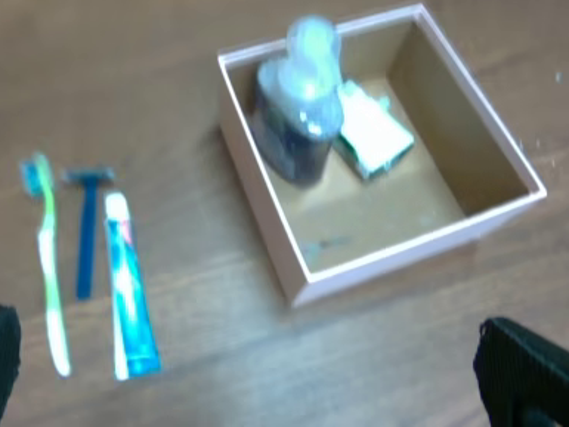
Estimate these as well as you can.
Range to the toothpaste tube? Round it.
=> approx. 15 inches
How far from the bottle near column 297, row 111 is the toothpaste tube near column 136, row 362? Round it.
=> approx. 9 inches
